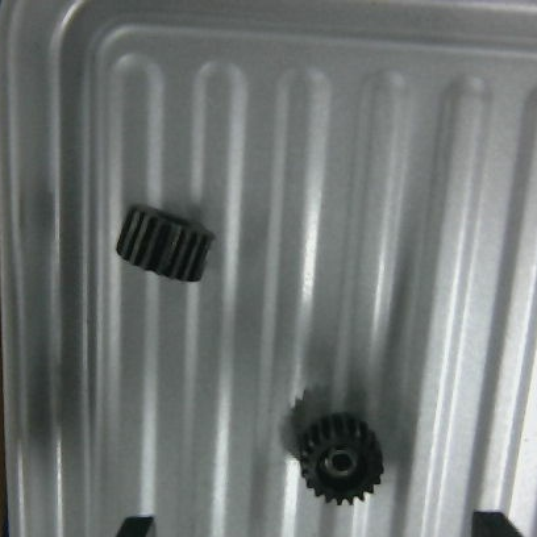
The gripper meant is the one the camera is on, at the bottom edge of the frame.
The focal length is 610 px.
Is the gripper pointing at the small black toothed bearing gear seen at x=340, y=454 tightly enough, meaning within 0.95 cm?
Nope.

